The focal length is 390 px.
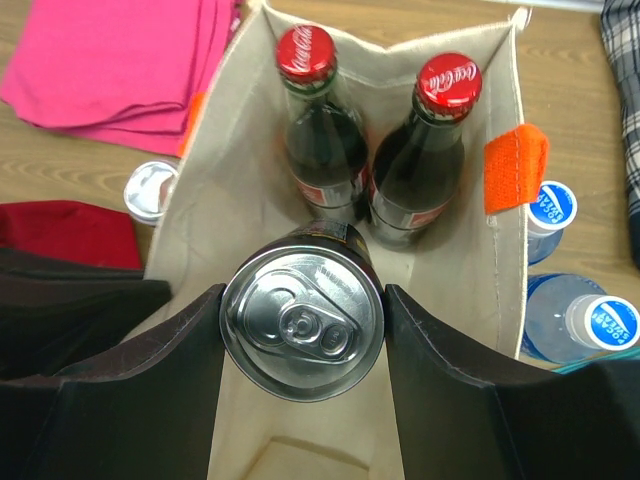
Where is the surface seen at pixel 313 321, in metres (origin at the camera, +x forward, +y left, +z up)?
(0.127, 0.003, -0.026)

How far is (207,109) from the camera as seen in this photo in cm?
20.3

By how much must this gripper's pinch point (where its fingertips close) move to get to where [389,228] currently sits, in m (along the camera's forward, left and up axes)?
(0.188, -0.063, 0.031)

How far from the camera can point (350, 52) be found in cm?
20.5

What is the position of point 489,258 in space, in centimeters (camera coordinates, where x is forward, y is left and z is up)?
(20.8, -8.9, -0.9)

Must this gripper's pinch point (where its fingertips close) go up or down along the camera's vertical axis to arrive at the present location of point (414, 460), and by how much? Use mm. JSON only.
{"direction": "down", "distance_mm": 33}

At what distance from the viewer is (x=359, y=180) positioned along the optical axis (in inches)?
11.62

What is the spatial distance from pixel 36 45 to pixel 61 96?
0.09 m

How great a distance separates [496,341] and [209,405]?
0.463 feet

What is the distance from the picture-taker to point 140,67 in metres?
0.47

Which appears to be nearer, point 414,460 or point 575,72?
point 414,460

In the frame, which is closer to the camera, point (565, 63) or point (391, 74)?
point (391, 74)

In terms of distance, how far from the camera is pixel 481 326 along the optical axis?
215 mm

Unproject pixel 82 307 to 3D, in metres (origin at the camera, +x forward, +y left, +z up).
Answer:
(0.160, 0.099, -0.027)

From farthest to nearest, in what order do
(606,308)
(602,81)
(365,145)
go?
(602,81), (365,145), (606,308)

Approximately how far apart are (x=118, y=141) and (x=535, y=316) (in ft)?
1.61

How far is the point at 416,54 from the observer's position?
199mm

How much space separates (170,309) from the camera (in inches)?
8.28

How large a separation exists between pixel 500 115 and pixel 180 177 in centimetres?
16.3

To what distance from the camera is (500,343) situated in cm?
18.6

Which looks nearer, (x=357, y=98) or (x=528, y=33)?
(x=357, y=98)

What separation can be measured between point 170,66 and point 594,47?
0.50m

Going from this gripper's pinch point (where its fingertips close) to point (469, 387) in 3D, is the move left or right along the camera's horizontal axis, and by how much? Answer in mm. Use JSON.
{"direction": "right", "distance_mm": 28}

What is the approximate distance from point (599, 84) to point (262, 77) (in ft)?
1.38

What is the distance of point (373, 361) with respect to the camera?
12.8cm

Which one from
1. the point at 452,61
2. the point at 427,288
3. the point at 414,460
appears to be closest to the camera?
the point at 414,460

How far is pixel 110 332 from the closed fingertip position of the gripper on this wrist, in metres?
0.10
